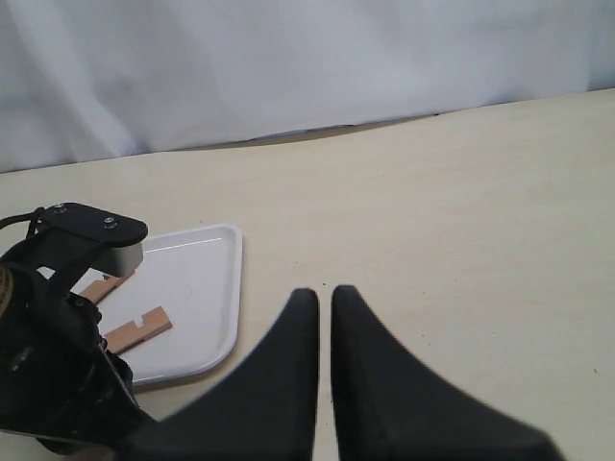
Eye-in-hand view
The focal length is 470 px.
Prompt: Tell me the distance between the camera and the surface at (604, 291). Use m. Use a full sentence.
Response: Seen from the camera, the surface at (604, 291) lies at a depth of 0.355 metres.

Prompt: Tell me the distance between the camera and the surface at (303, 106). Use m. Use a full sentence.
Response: Seen from the camera, the surface at (303, 106) lies at a depth of 0.658 metres.

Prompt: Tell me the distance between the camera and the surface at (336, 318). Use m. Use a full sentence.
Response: Seen from the camera, the surface at (336, 318) lies at a depth of 0.097 metres.

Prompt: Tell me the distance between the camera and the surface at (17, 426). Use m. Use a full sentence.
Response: Seen from the camera, the surface at (17, 426) lies at a depth of 0.218 metres.

